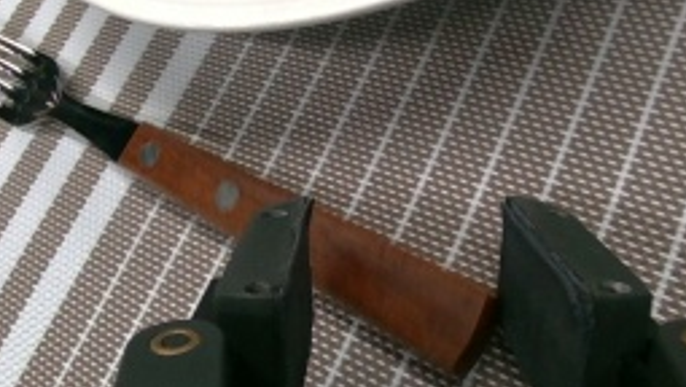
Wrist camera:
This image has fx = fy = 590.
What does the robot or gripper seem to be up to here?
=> Picking up or placing a fork
Who's closer to the camera, the spot at (x=563, y=235) or the spot at (x=151, y=22)?
=> the spot at (x=563, y=235)
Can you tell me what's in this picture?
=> A dark gripper's two fingers are on either side of the wooden handle of a metal fork, which lies on a brown and white striped woven surface near the edge of a white dish.
Check which of the spot at (x=466, y=256) and the fork seen at (x=195, y=178) is farther from the camera.
=> the fork seen at (x=195, y=178)
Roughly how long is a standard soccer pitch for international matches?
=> About 100 to 110 metres
please estimate depth for the spot at (x=418, y=262)
=> 9.5 cm
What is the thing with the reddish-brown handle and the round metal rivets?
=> It's a fork with a wooden handle.
